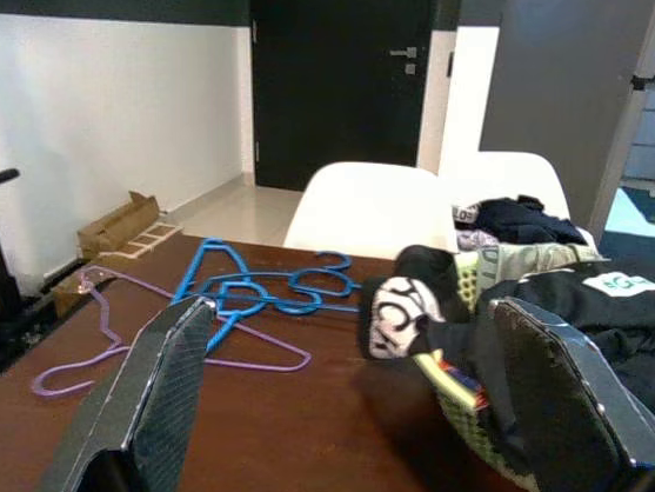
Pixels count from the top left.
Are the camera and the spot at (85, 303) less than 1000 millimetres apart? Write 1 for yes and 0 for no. 1
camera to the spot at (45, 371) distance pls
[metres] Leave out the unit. 0.425
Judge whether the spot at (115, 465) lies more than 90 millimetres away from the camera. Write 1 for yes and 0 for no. 0
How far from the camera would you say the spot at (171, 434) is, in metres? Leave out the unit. 0.079
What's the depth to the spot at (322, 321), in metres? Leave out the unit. 0.527
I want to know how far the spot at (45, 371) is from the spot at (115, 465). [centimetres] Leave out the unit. 43.3
